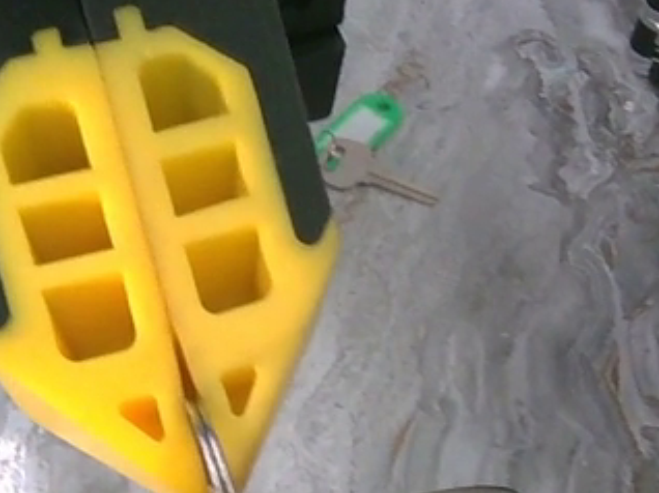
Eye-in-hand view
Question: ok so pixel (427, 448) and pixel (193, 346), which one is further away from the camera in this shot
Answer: pixel (427, 448)

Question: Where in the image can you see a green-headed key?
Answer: (359, 127)

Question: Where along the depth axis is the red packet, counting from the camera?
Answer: I don't see any red packet in this image.

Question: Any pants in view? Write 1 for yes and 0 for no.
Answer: 0

